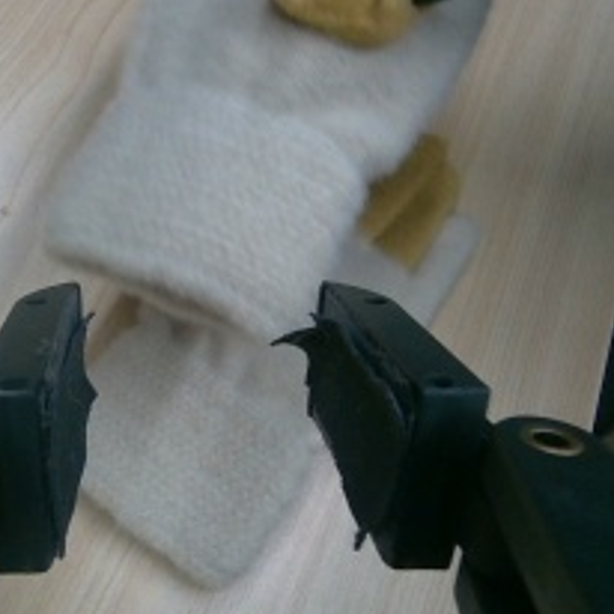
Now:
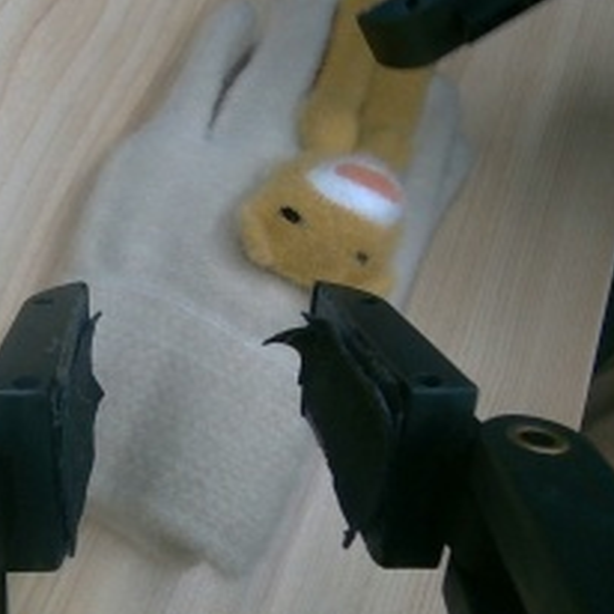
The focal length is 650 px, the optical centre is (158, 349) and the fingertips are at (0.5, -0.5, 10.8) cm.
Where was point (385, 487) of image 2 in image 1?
[397, 488]
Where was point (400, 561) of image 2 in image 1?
[411, 564]
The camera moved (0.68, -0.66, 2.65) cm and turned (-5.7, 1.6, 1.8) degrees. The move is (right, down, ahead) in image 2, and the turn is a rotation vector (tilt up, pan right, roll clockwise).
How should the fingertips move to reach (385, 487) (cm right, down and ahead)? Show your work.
Same point in image 1: (397, 488)
Lens distortion: small
With the camera's turn undone = (397, 488) rotated by (5.7, -1.6, -1.8) degrees = (376, 414)
Parallax in y = 414 - 487 = -73 px
Pixels from centre = 414 - 349 = 65 px
Depth = (focal length · move down - pixels from centre · move ahead) / parallax = (650 · (-0.66) - 65 · 2.65) / (-73) = (-429 - 172.25) / (-73) = -601.25 / (-73) = 8.2 cm
Right of the camera = (x - centre x) · depth / focal length = (385 - 158) · 8.2 / 650 = 2.9 cm
Down from the camera = (y - centre y) · depth / focal length = (487 - 349) · 8.2 / 650 = 1.7 cm
Offset = (right, down, depth) - fingertips = (2.9, 1.7, 8.2) - (0.5, -0.5, 10.8) = (2.4, 2.2, -2.6) cm
Would closing now pinch that exact spot? maybe
